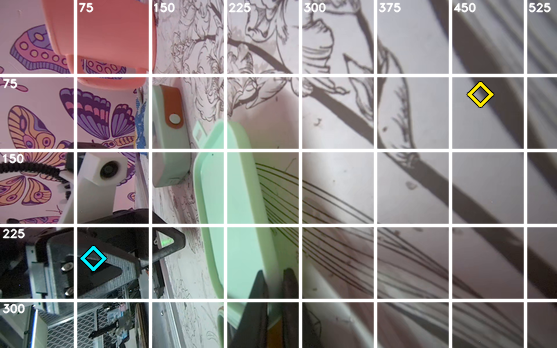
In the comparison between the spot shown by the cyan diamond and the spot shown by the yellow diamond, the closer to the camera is the spot shown by the yellow diamond.
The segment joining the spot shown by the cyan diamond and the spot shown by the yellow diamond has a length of 10.4 inches.
